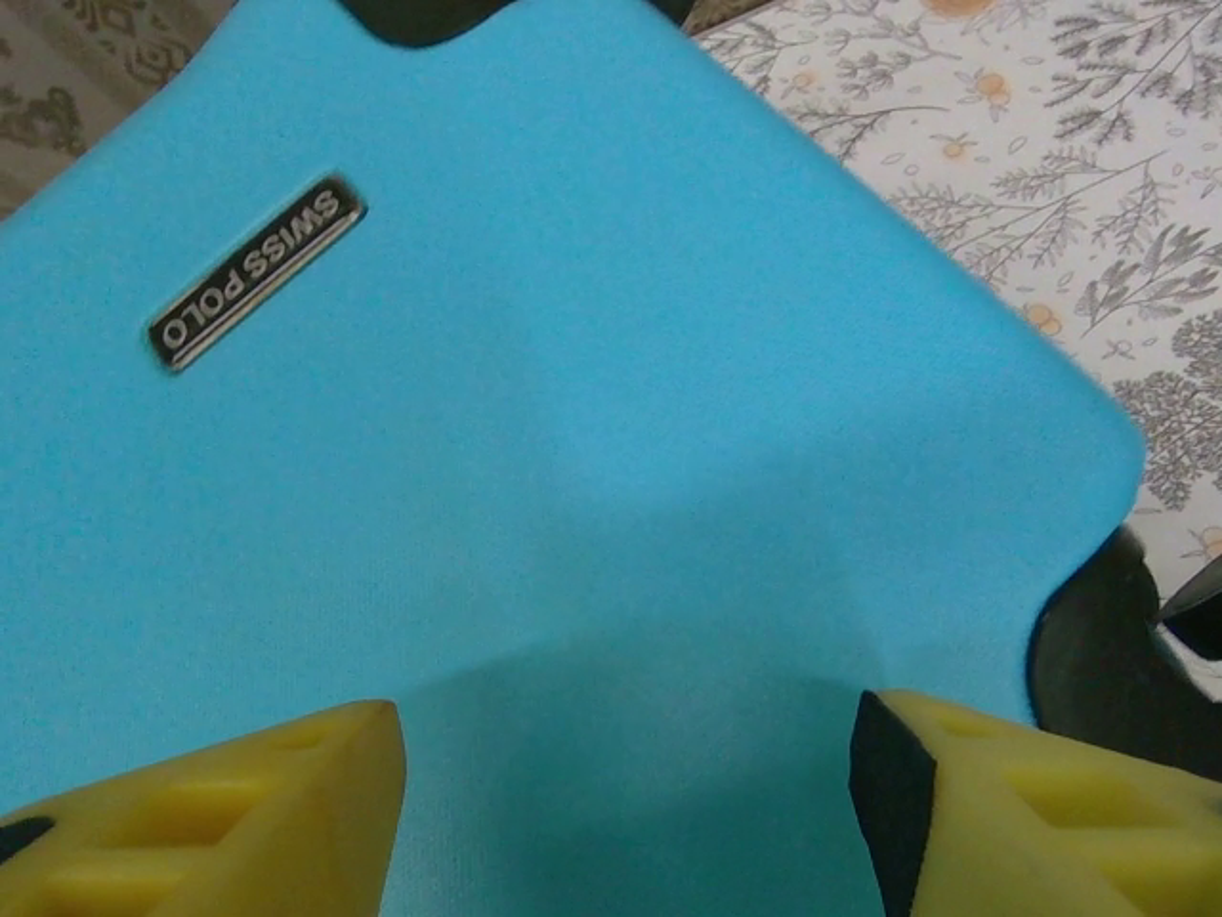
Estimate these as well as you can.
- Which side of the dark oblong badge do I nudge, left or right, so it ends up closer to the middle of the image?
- left
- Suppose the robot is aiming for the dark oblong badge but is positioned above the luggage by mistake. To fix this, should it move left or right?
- left
